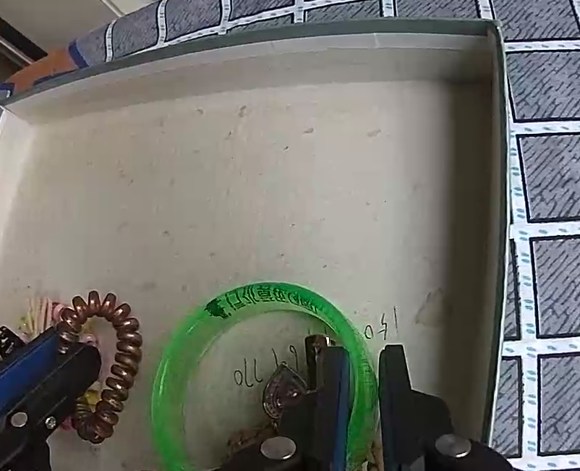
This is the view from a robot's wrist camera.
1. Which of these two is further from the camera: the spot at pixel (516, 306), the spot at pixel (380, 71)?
The spot at pixel (380, 71).
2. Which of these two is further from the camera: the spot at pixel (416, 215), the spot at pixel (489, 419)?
The spot at pixel (416, 215).
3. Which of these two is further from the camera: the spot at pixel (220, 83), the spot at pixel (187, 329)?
The spot at pixel (220, 83).
